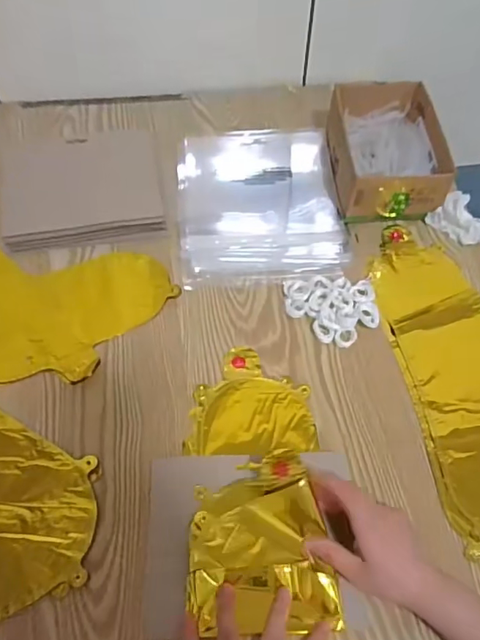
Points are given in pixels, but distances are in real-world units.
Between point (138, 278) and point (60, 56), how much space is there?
40.0 cm

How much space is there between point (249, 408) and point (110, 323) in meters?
0.189

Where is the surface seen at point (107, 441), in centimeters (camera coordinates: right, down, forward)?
(-13.5, 12.7, 48.7)

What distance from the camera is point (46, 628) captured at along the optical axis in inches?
15.10

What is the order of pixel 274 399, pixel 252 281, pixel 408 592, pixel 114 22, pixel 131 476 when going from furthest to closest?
1. pixel 114 22
2. pixel 252 281
3. pixel 274 399
4. pixel 131 476
5. pixel 408 592

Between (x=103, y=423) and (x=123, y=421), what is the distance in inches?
0.79

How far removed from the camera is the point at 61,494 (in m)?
0.446

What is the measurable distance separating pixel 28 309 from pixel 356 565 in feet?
1.482

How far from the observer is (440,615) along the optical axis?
0.366 meters

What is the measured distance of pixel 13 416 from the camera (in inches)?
19.68

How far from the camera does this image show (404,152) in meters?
0.686

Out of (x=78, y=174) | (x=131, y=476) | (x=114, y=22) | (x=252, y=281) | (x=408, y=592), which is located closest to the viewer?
(x=408, y=592)

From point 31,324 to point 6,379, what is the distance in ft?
0.240

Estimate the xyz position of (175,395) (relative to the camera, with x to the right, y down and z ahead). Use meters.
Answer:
(-0.068, 0.085, 0.518)

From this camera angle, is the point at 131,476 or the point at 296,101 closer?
the point at 131,476

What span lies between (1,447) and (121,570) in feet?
0.567

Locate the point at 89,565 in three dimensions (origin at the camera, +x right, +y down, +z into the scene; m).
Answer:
(-0.136, 0.224, 0.413)

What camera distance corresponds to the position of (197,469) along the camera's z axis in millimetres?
466

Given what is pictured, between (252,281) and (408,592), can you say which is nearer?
(408,592)

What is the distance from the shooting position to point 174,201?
685mm

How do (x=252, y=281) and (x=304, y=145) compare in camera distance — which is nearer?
(x=252, y=281)

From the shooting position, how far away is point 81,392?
0.520m

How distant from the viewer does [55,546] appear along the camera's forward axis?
419 mm
